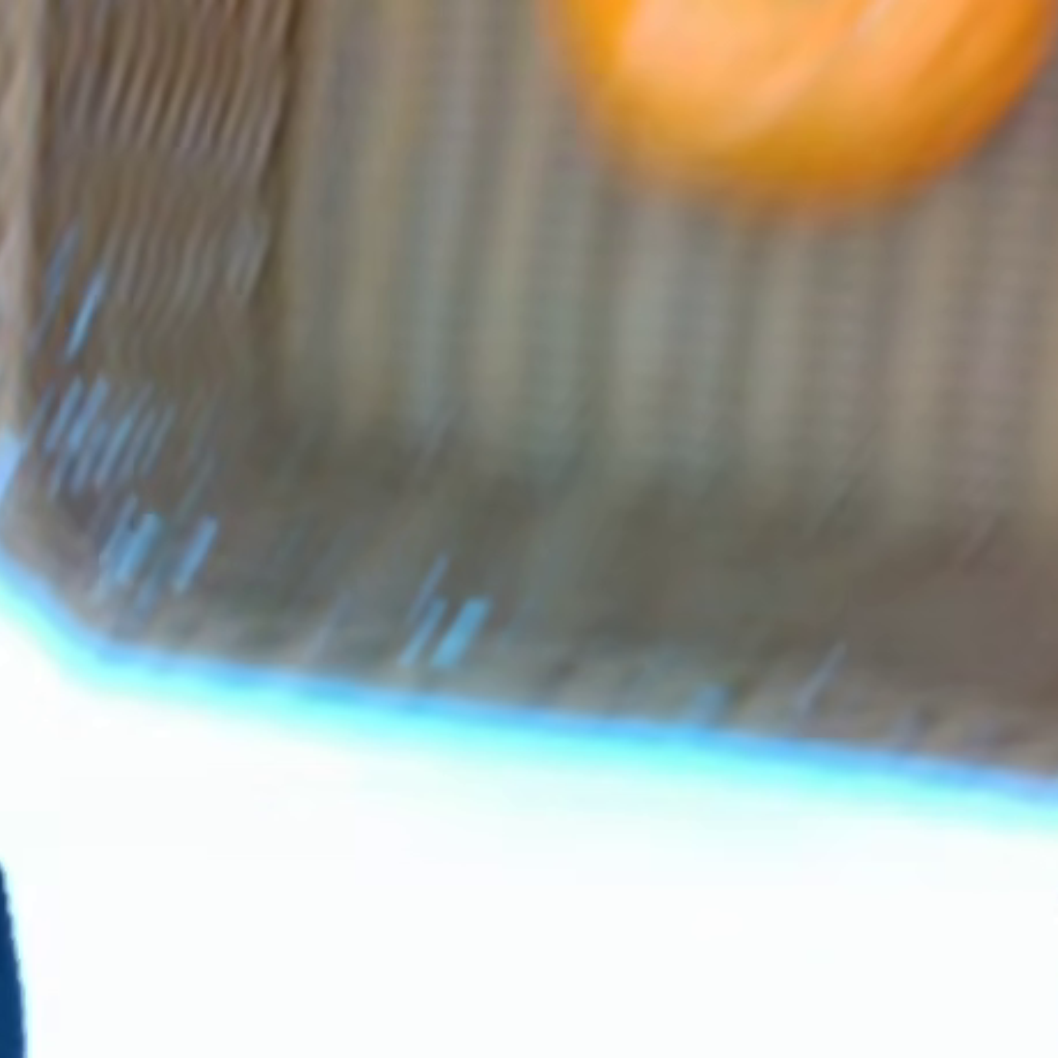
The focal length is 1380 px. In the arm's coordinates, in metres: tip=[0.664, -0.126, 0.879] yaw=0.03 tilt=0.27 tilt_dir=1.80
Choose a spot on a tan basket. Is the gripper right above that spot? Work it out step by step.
Tan basket: pixel (346, 379)
Going straight down, the gripper lands at: (562, 704)
Gap right in the image ≈ -0.041 m
Gap up in the image ≈ 0.046 m
Image right, in the arm's axes = (cos(yaw), sin(yaw)) = (cos(0.03), sin(0.03)) = (1.000, 0.030)
Image up, in the arm's axes = (-sin(yaw), cos(yaw)) = (-0.030, 1.000)
Move = gap right · image right + gap up · image up = -0.041 · (1.000, 0.030) + 0.046 · (-0.030, 1.000) = (-0.042, 0.045) m
Target = tip + move = (0.664, -0.126) + (-0.042, 0.045) = (0.622, -0.081) m
Distance to move = √((-0.042)² + 0.045²) = 0.062 m
Lined up (within 0.02 m)? 0.062 ≥ 0.02, so no
